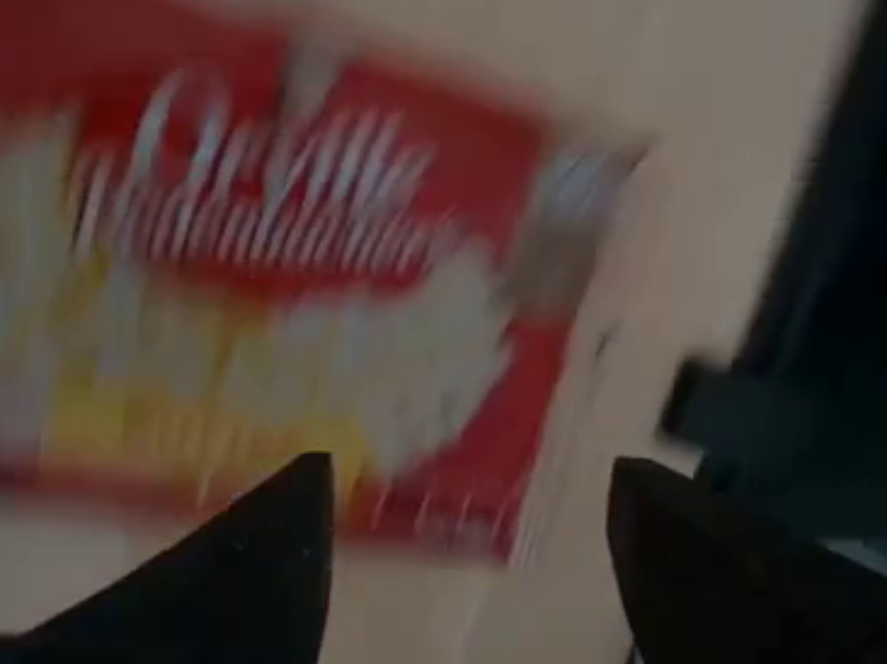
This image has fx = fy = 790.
Moving straight along its axis, the tool tip reaches the level of the flat red popcorn packet at (149, 275) after 2.2 inches.
In image space, the end effector points at the flat red popcorn packet at (149, 275) after moving up.
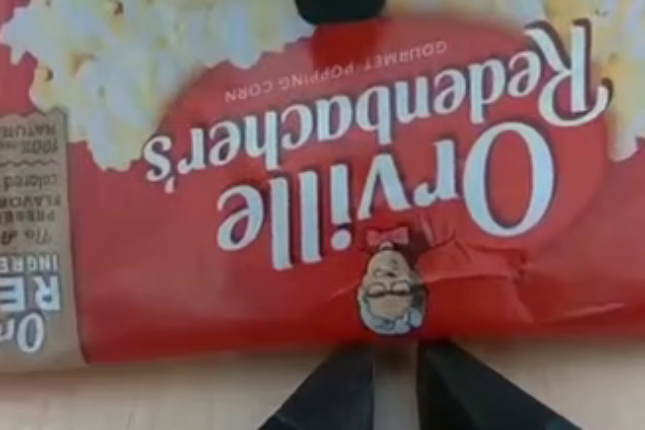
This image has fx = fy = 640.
In image space, the end effector points at the bag at (393, 125) after moving up.
